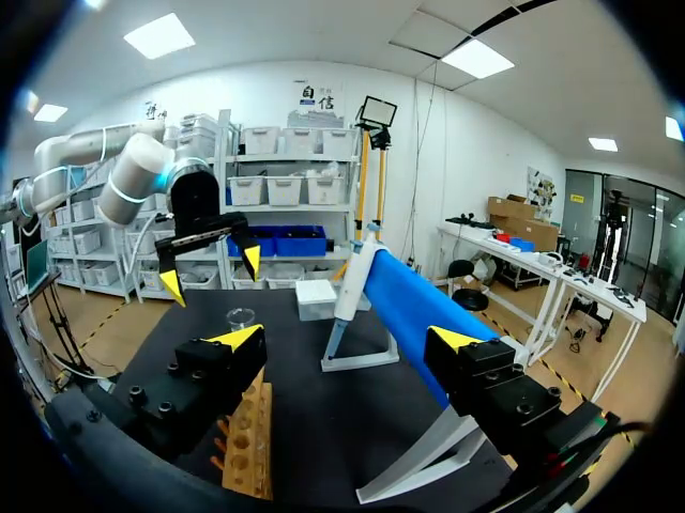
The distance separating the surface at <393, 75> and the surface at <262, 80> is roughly 152cm.
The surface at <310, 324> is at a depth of 57cm.
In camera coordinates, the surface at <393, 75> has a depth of 209cm.
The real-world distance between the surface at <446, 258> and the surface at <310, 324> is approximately 262cm.
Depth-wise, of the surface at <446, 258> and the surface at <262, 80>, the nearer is the surface at <262, 80>.
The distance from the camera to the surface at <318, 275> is 217cm.
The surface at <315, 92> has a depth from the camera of 199cm.
